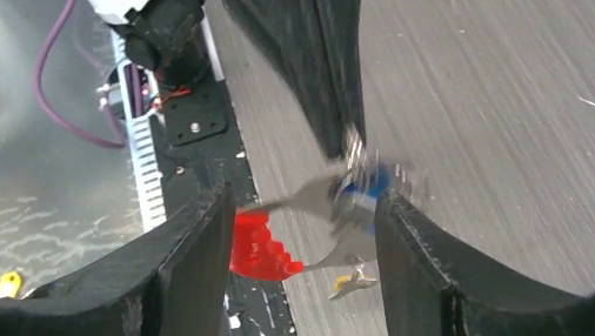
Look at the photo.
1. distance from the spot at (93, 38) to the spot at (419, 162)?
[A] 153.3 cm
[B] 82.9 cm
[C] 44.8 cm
[C]
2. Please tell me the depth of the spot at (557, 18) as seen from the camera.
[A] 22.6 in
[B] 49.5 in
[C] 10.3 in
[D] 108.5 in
[A]
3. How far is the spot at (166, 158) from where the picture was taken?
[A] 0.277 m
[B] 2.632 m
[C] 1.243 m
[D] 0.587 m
[D]
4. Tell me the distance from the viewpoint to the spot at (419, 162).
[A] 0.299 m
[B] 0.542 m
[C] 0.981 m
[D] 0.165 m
[B]
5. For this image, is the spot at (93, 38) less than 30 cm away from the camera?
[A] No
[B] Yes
[A]
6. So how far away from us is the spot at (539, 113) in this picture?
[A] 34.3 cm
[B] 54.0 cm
[B]
